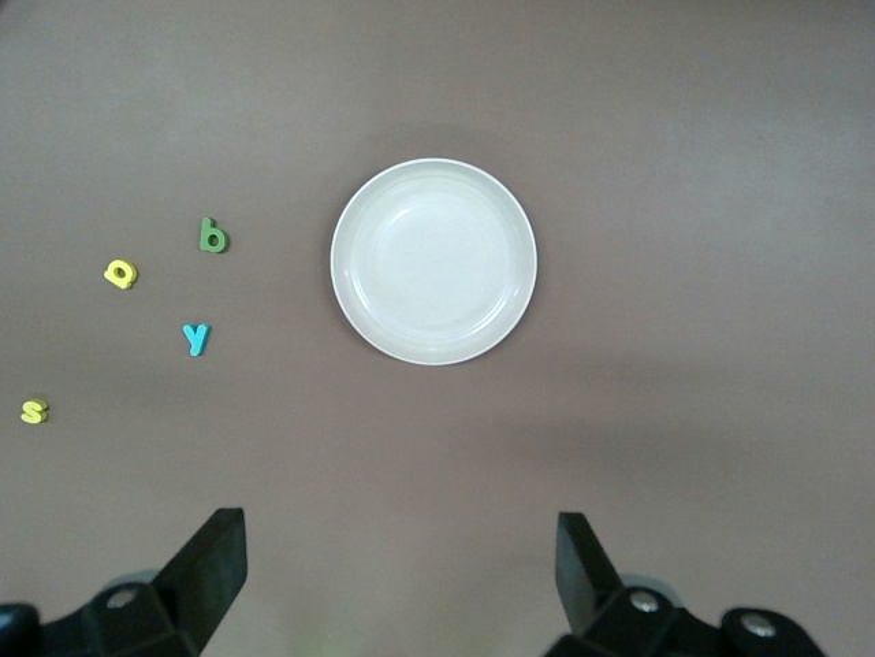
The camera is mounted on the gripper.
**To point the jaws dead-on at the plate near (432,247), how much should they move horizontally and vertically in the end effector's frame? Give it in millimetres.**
6 millimetres to the right, 100 millimetres up

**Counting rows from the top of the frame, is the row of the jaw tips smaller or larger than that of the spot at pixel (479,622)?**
smaller

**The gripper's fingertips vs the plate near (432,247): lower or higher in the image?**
lower

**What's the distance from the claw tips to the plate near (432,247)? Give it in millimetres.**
roughly 389 millimetres

